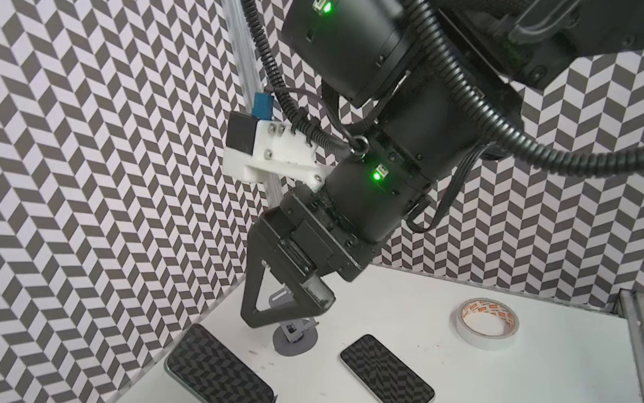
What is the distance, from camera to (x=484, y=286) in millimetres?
693

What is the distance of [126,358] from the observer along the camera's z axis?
1.820 ft

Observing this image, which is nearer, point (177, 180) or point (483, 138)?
point (483, 138)

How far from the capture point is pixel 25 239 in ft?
1.403

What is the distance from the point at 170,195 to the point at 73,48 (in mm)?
253

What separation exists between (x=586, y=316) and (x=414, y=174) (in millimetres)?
541

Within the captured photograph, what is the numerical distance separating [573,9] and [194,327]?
42.0 centimetres

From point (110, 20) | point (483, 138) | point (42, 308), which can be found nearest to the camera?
point (483, 138)

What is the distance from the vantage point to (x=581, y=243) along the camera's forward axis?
1.921 feet

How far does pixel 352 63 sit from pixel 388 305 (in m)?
0.519

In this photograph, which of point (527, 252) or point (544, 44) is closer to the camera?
point (544, 44)

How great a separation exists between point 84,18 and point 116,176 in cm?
21.4

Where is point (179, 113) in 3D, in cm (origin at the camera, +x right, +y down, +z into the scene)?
(-27.1, -15.2, 63.2)

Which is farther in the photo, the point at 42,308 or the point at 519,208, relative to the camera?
the point at 519,208

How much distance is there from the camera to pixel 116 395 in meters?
0.532

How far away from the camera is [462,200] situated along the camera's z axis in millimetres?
652

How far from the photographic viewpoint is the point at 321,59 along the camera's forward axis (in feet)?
0.608

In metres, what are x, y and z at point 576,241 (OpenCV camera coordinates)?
(0.428, 0.065, 0.588)

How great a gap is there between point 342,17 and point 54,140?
1.579 ft

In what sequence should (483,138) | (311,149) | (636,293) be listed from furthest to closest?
1. (636,293)
2. (311,149)
3. (483,138)

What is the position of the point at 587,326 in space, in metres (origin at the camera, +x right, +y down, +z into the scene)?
(0.412, 0.183, 0.529)

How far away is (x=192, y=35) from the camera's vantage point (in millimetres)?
648

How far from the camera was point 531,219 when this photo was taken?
1.995ft
